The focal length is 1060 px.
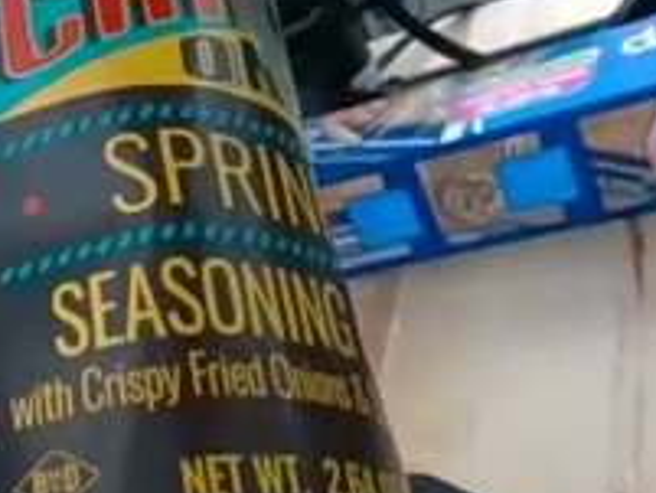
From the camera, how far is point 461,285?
490 mm

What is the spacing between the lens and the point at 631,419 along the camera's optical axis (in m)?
0.39

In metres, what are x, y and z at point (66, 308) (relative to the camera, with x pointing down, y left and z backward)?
(0.005, 0.021, -0.083)

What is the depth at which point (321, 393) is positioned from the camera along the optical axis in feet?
0.29

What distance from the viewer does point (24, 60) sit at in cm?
9.5

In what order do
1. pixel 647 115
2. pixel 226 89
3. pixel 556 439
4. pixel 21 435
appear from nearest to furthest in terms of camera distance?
pixel 21 435 < pixel 226 89 < pixel 556 439 < pixel 647 115

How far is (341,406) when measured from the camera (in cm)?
9.0

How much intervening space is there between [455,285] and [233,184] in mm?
401

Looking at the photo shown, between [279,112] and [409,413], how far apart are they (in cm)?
33.8

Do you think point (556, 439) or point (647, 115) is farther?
point (647, 115)

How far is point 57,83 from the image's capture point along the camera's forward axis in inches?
3.70

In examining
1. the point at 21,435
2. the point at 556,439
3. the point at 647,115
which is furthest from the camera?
the point at 647,115

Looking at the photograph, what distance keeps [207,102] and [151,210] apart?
0.01m

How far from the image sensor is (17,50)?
0.314 ft

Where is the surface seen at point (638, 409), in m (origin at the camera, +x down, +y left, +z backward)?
(0.057, -0.102, -0.395)

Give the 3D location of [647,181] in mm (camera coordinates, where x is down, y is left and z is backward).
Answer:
(-25, -123, -474)

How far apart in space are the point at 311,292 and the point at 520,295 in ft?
1.26

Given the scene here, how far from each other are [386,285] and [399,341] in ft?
0.14

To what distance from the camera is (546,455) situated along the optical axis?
15.36 inches

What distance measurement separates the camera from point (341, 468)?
0.282ft

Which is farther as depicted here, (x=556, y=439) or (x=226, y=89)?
(x=556, y=439)

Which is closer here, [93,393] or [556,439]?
[93,393]
